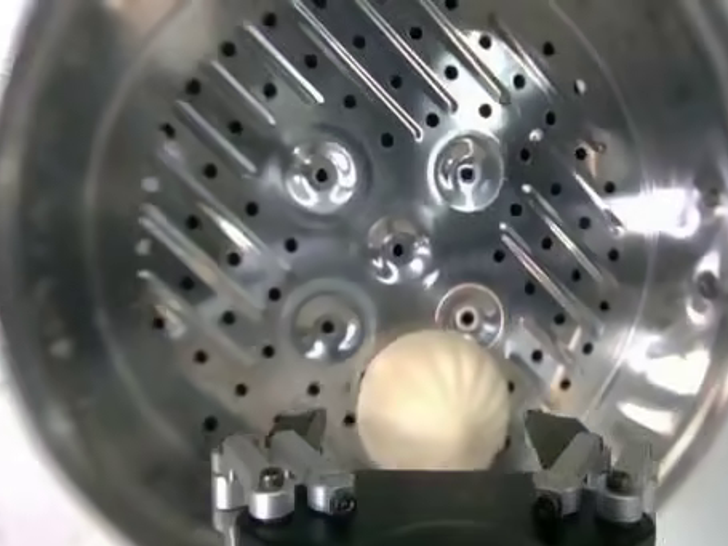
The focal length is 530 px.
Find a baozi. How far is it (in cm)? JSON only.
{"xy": [436, 393], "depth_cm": 23.8}
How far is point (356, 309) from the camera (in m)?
0.266
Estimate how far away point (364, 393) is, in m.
0.255
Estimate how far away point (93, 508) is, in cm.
18.3
